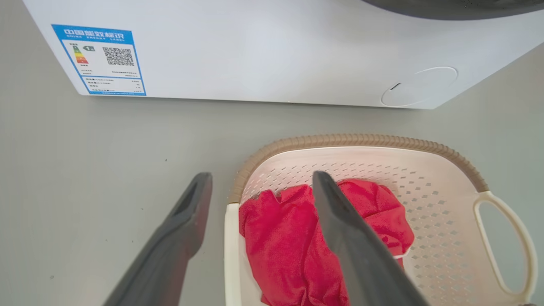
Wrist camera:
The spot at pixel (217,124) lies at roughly 40.2 centimetres from the camera.
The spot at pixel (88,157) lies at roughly 33.9 centimetres from the camera.
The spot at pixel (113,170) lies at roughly 34.1 centimetres from the camera.
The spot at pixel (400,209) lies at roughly 33.0 centimetres from the camera.
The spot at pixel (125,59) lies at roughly 25.6 centimetres from the camera.
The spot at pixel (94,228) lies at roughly 31.2 centimetres from the camera.
